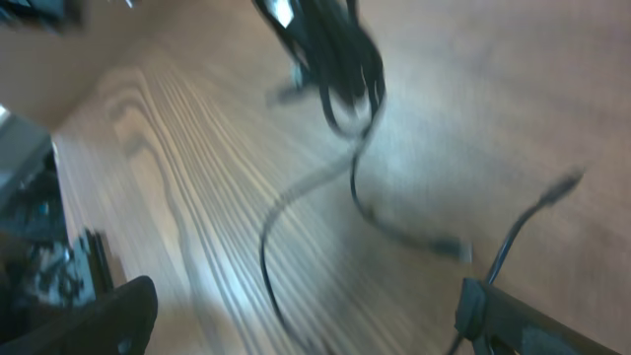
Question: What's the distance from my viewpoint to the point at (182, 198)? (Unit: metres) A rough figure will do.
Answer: Looks like 0.37 metres.

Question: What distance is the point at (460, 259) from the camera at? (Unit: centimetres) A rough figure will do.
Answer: Somewhere near 21 centimetres.

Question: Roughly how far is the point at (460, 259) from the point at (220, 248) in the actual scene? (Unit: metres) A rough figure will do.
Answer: Looks like 0.22 metres.

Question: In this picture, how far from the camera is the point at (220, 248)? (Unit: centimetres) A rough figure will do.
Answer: Estimated at 31 centimetres.

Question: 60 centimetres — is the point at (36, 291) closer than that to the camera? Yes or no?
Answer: Yes

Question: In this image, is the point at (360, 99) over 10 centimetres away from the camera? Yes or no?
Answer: Yes

